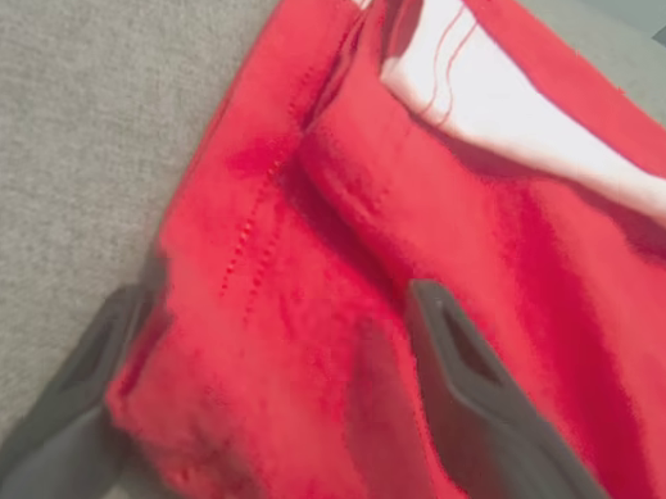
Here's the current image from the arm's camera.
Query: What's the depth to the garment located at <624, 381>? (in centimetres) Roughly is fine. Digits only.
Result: 12
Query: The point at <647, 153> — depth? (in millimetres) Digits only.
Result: 167
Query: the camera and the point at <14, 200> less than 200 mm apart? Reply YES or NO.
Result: YES.
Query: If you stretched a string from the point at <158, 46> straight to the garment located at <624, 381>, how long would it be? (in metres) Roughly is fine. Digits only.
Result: 0.11
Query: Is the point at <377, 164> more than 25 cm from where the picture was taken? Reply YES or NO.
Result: NO.
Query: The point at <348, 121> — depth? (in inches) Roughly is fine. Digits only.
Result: 5
